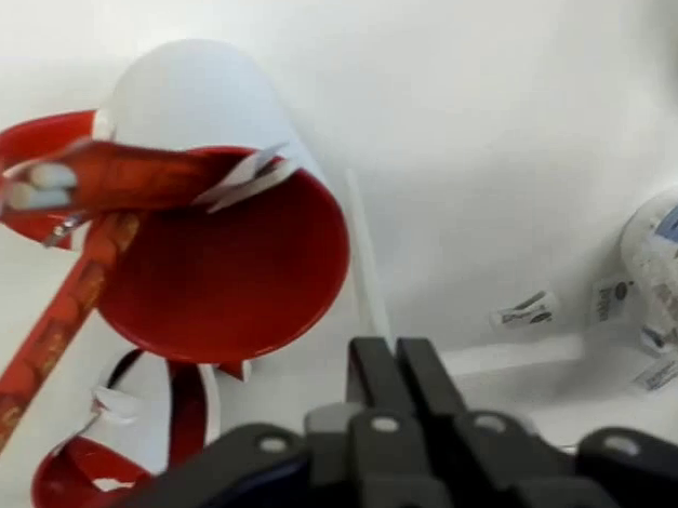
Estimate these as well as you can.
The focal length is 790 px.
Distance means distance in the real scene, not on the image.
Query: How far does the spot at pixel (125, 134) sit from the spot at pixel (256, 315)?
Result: The distance is about 8.1 centimeters.
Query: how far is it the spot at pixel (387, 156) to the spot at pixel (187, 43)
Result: Close to 10.9 centimeters.
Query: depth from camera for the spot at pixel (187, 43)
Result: 32.8 centimeters.
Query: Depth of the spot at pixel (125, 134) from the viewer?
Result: Roughly 26.9 centimeters.
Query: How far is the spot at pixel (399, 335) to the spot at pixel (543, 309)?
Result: That's roughly 8.3 centimeters.
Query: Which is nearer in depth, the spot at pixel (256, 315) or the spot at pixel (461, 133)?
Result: The closer one is the spot at pixel (256, 315).
